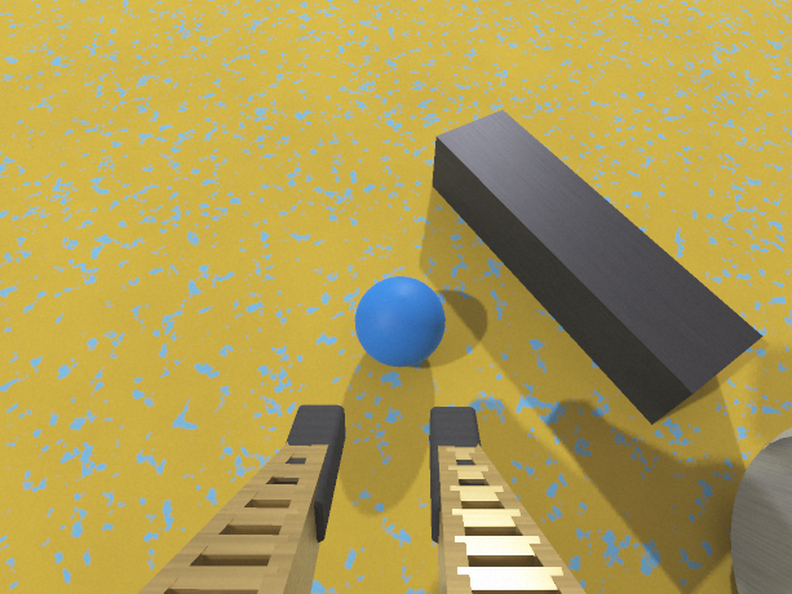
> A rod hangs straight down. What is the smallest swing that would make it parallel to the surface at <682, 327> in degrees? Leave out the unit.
90
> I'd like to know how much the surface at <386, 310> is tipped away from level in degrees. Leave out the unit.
23
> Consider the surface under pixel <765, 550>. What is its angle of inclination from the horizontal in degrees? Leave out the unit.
90
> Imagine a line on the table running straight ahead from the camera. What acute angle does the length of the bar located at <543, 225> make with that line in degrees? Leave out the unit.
32
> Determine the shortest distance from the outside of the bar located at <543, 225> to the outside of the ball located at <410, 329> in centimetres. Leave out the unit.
3.4
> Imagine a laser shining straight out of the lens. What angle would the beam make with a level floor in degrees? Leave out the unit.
57
